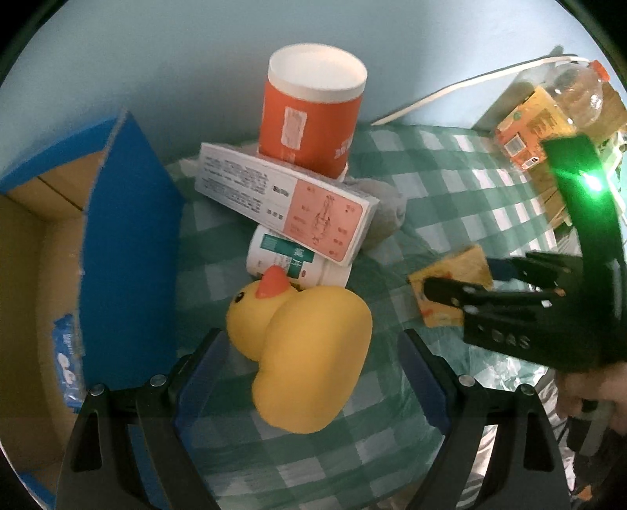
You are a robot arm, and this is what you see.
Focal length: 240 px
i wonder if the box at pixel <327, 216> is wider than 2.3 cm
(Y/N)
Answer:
Y
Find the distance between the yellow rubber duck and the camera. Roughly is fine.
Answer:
10 cm
